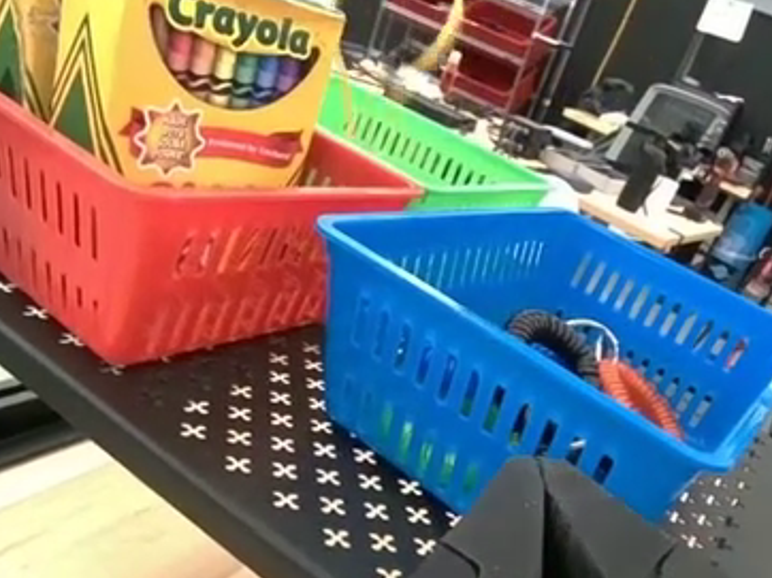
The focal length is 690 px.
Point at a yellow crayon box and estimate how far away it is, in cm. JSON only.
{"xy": [195, 60], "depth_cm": 18.6}
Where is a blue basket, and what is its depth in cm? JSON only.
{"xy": [455, 399], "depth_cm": 16.3}
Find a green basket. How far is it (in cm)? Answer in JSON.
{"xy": [444, 154], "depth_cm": 35.5}
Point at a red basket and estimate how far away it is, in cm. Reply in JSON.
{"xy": [169, 271], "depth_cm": 16.9}
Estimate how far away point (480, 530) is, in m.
0.08
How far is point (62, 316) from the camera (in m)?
0.19
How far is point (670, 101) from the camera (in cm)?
273.2
